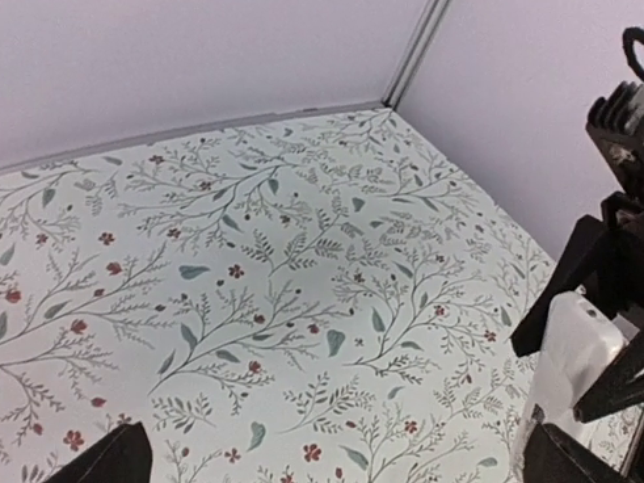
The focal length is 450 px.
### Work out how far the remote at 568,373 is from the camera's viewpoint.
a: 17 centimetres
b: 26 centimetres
a: 17 centimetres

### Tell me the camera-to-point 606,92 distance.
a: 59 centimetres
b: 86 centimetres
a: 59 centimetres

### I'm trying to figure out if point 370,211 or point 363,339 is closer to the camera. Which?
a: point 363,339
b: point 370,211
a: point 363,339

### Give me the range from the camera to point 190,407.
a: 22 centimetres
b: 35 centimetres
b: 35 centimetres

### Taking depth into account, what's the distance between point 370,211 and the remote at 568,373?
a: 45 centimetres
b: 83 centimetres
a: 45 centimetres

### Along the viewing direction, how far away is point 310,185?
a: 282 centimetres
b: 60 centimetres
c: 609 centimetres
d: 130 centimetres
b: 60 centimetres

